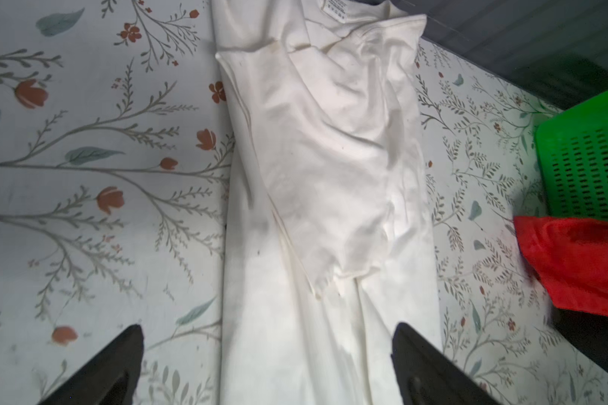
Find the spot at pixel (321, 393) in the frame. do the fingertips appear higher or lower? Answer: higher
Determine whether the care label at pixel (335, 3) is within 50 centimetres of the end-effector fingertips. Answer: yes
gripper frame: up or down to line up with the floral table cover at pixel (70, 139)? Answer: up
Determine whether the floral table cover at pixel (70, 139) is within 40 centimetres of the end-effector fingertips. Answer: yes
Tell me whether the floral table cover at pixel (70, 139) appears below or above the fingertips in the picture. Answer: above
